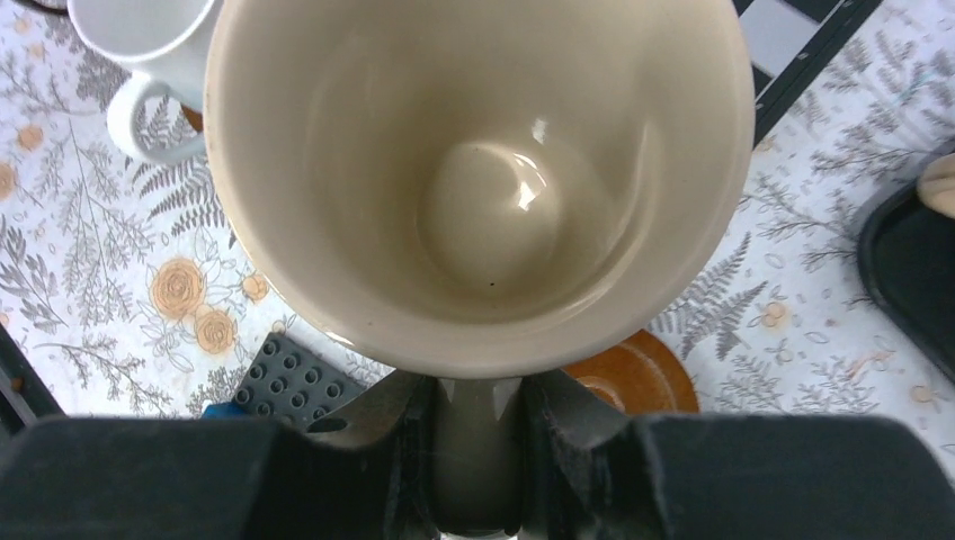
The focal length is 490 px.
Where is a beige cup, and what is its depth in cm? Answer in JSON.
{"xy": [479, 154], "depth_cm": 14.5}
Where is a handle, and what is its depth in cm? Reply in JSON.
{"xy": [141, 89], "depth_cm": 24.0}
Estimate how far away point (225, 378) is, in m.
0.31
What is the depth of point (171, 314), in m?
0.32
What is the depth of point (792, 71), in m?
0.25
